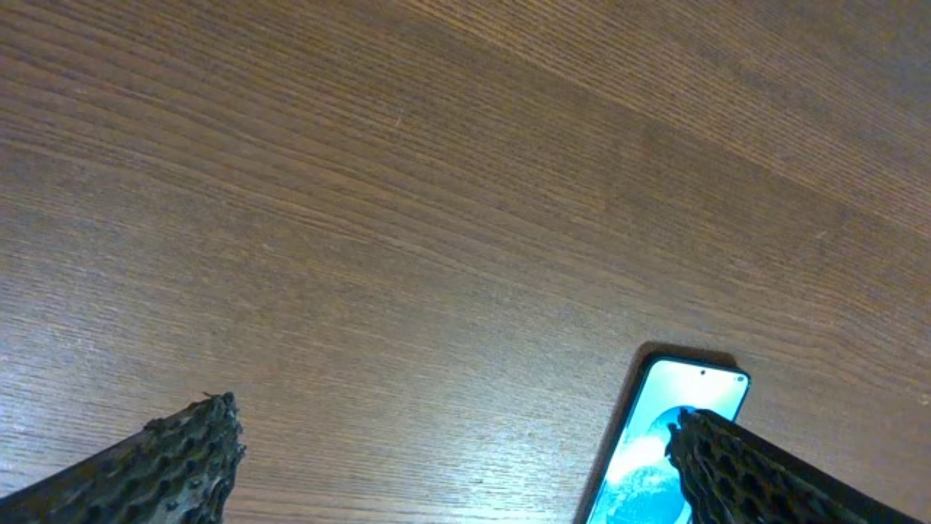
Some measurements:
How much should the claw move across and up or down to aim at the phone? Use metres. 0.11 metres right; 0.20 metres down
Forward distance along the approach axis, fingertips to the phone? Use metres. 0.13 metres
